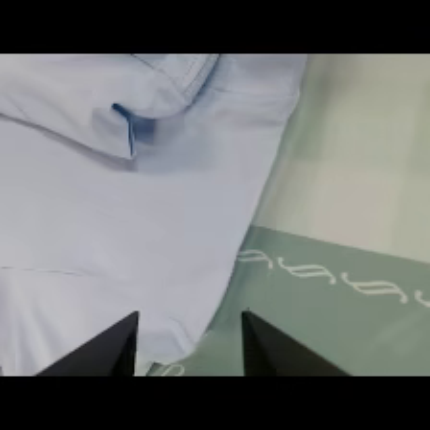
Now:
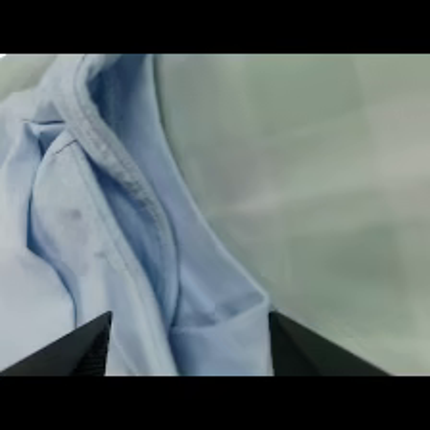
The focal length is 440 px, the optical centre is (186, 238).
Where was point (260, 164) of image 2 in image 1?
out of view
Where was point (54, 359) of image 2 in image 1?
on the gripper
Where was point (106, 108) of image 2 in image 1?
out of view
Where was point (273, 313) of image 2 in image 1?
on the gripper
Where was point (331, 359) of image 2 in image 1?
on the gripper
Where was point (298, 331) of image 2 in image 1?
on the gripper
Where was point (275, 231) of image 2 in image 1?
out of view
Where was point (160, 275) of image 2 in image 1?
out of view
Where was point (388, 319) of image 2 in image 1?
out of view
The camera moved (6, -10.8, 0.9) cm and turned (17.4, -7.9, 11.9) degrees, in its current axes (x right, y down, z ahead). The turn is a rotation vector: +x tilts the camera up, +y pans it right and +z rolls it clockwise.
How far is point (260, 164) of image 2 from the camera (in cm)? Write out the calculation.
Same point in image 1: out of view, so can't triangulate
Depth by eye ≈ 18.5 cm
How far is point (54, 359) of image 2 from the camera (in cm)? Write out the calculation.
Same point in image 1: it moves with the camera, so can't triangulate
Depth by eye ≈ 14.0 cm
